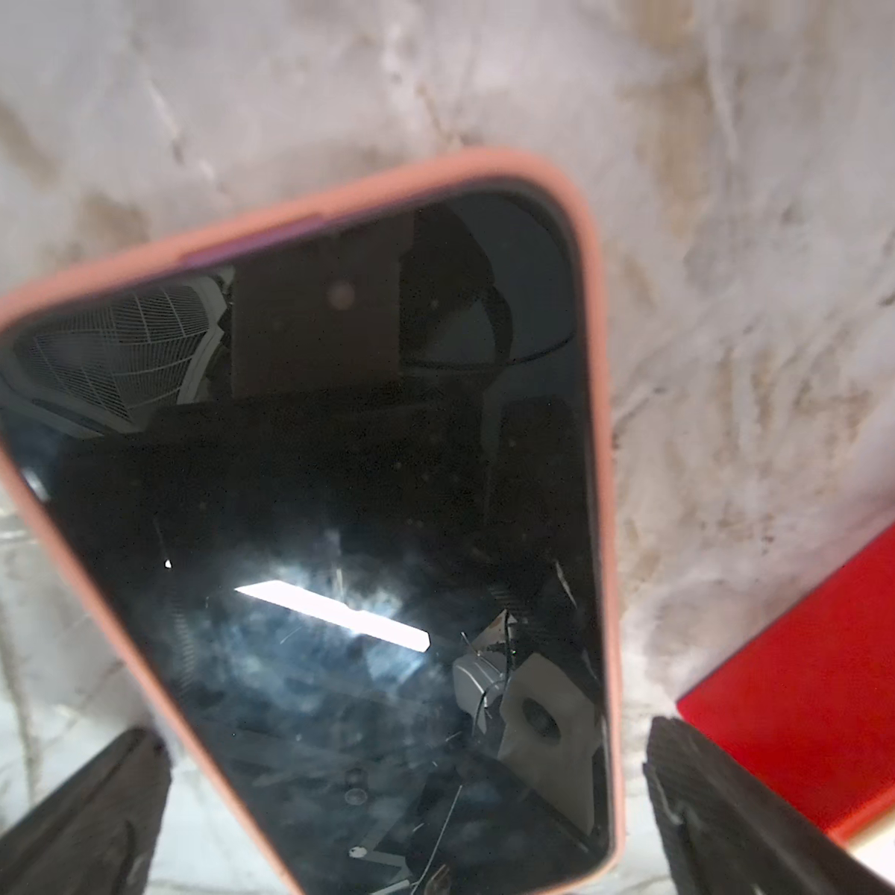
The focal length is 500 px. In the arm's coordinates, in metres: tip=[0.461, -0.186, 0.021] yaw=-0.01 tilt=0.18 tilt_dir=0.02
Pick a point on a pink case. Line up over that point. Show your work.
Pink case: at (432, 178)
Going straight down, the gripper lands at: (403, 735)
Offset right in the picture: about 0.004 m
Offset up in the picture: about 0.089 m
Picture right, in the arm's axes = (cos(yaw), sin(yaw)) = (cos(-0.01), sin(-0.01)) = (1.000, -0.010)
Picture up, in the arm's axes = (-sin(yaw), cos(yaw)) = (0.010, 1.000)
Move = offset right * picture right + offset up * picture up = 0.004 * (1.000, -0.010) + 0.089 * (0.010, 1.000) = (0.005, 0.089) m
Goal = tip + move = (0.461, -0.186) + (0.005, 0.089) = (0.466, -0.097) m
Length of the move = sqrt(0.005^2 + 0.089^2) = 0.089 m
Lined up to begin with (within 0.02 m)? 0.089 >= 0.02, so no
